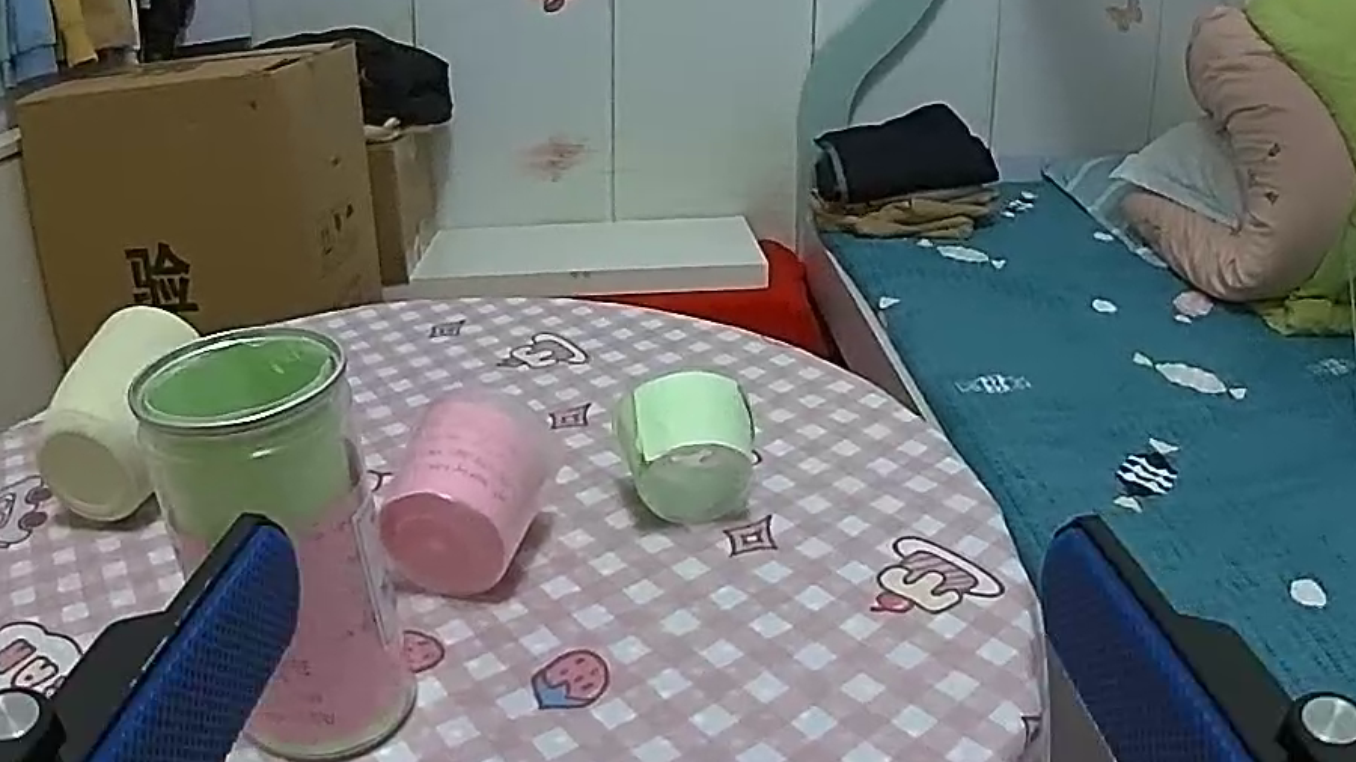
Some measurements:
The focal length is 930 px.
true width of the pink cup at pixel (457, 505) ... 6 cm
nearest to cam (the blue mattress at pixel (1269, 532)|the pink cup at pixel (457, 505)) ... the pink cup
